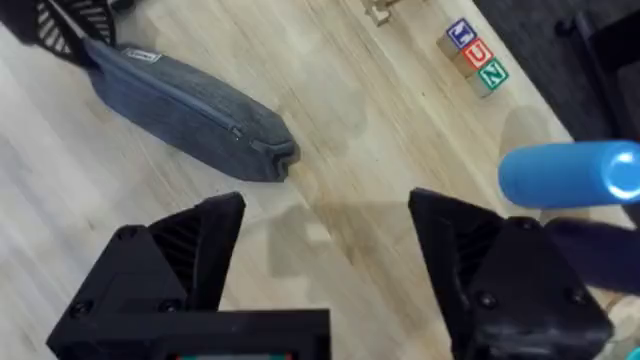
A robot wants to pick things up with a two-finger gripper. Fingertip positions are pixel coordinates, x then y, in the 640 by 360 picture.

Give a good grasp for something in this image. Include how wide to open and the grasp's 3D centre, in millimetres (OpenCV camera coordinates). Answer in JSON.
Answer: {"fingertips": [[449, 85], [506, 60]], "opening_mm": 81, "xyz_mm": [188, -124, 446]}

